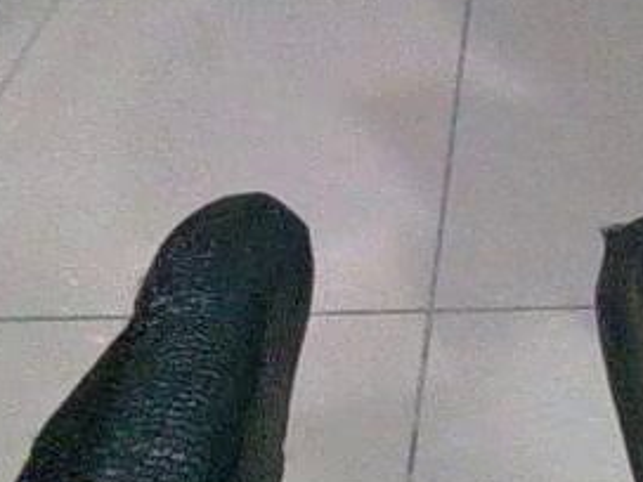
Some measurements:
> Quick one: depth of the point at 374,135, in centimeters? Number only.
91.3
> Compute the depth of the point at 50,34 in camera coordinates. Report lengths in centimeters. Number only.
118.7
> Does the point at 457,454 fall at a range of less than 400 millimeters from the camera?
no
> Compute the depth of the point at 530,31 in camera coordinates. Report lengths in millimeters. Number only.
942
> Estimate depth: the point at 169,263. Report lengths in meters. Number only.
0.084
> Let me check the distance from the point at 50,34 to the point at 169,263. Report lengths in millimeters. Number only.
1175
